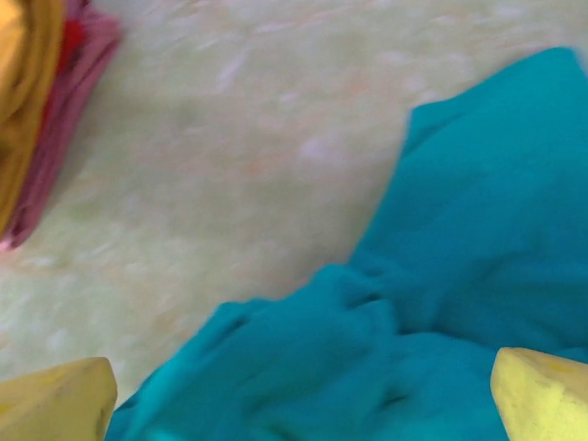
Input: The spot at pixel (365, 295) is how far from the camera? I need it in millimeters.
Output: 186 mm.
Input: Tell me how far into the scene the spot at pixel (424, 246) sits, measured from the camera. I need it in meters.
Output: 0.208 m.
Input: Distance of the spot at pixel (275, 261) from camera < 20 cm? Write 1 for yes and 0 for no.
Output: 0
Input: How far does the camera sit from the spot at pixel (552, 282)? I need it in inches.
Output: 7.8 in.
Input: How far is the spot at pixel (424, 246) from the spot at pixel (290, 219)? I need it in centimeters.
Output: 8.6 cm.
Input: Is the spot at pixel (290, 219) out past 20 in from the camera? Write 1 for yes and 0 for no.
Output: 0
